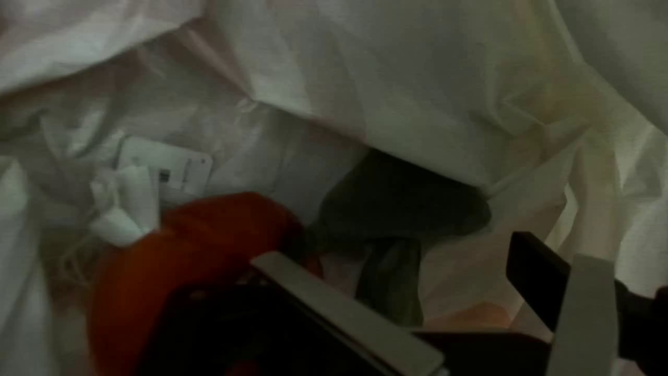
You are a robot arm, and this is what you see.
- From where the camera stands, is the orange stuffed toy vegetable located at [208, 235] or the point at [512, 201] closer?
- the orange stuffed toy vegetable located at [208, 235]
- i need the depth for the point at [169, 168]
- 14.4 centimetres
- Which lies at a shorter distance from the camera: the point at [320, 200] or the point at [2, 118]?
- the point at [2, 118]
